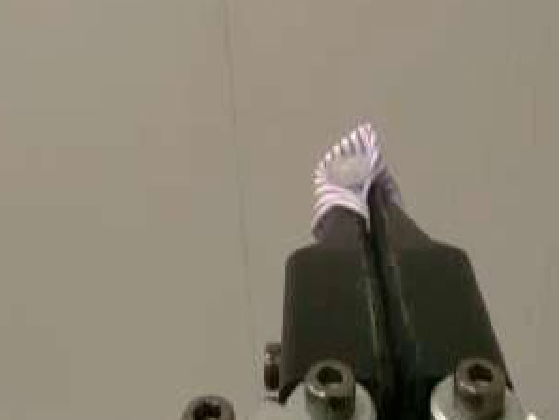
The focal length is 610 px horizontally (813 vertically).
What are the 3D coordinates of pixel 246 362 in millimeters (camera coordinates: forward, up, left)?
(607, -115, 32)

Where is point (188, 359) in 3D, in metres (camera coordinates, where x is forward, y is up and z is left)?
(0.644, -0.118, 0.095)

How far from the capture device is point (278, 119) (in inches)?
21.61

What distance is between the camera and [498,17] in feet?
1.473

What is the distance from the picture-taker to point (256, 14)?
543 mm

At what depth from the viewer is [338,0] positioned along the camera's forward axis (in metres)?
0.507

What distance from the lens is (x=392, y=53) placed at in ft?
1.613

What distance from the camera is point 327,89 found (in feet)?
1.715

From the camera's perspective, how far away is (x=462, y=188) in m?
0.480

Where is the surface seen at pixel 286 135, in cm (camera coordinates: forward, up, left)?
(54.9, 4.9, -0.6)

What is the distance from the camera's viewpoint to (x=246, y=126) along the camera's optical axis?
566 millimetres

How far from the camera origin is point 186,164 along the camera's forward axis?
1.977ft
